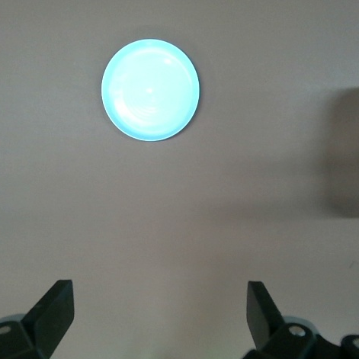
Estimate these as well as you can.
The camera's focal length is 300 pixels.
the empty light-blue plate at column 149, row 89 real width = 0.19 metres.
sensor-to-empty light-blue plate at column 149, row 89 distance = 0.57 metres.
